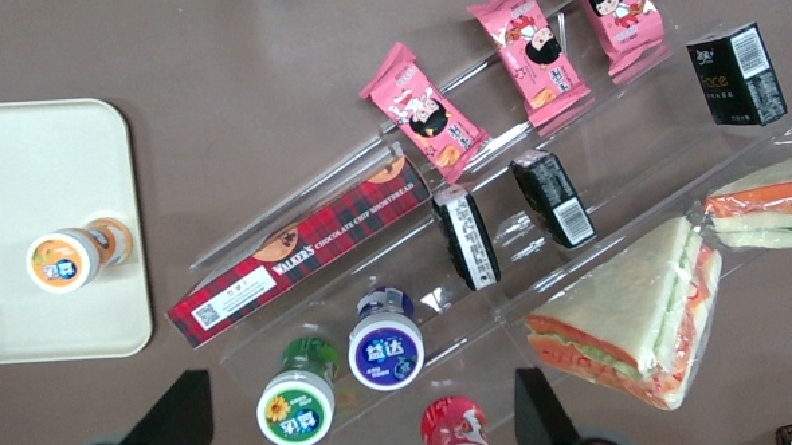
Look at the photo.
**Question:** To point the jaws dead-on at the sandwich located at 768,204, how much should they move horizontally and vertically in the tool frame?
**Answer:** 26 centimetres to the right, 2 centimetres up

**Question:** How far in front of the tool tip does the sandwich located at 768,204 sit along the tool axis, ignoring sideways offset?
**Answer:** 20 centimetres

